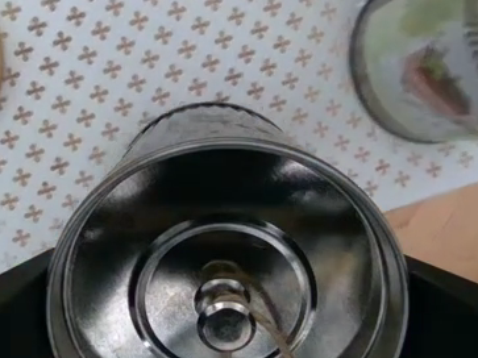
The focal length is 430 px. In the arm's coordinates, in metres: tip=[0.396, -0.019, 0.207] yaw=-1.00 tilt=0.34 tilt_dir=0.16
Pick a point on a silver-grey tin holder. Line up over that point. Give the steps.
Silver-grey tin holder: pixel (225, 298)
Going straight down, the gripper lands at: (222, 270)
Gap right in the picture ≈ -0.006 m
Gap up in the picture ≈ 0.002 m
Picture right, in the arm's axes = (cos(yaw), sin(yaw)) = (cos(-1.00), sin(-1.00)) = (0.540, -0.841)
Picture up, in the arm's axes = (-sin(yaw), cos(yaw)) = (0.841, 0.540)
Move = gap right · picture right + gap up · picture up = -0.006 · (0.540, -0.841) + 0.002 · (0.841, 0.540) = (-0.002, 0.006) m
Goal = tip + move = (0.396, -0.019) + (-0.002, 0.006) = (0.394, -0.013) m
Length of the move = √((-0.002)² + 0.006²) = 0.006 m
Already lined up (within 0.02 m)? 0.006 < 0.02, so yes
